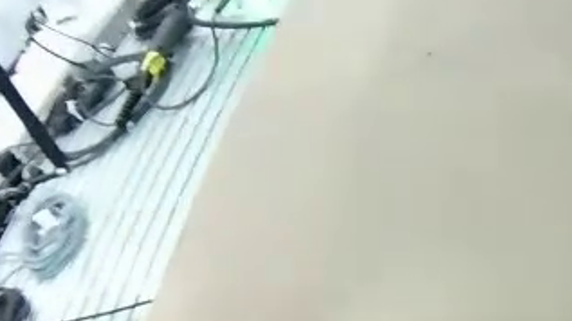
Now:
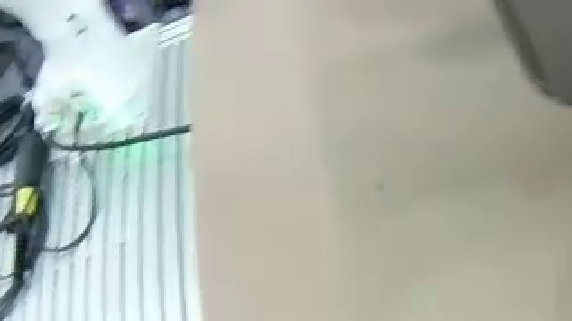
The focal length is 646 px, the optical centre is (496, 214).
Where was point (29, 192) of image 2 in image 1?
[155, 55]
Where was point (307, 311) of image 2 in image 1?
[309, 148]
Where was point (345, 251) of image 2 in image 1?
[368, 103]
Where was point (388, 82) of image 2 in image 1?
out of view
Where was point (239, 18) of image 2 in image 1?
out of view
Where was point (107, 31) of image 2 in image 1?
out of view
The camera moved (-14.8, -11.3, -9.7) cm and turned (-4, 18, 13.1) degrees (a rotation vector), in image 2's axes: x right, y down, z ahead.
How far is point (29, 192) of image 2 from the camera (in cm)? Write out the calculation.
Same point in image 1: (155, 55)
Lens distortion: too large to triangulate
Estimated depth ≈ 76.5 cm
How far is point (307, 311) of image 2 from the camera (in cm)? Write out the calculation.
Same point in image 1: (309, 148)
Lens distortion: too large to triangulate
Estimated depth ≈ 51.9 cm
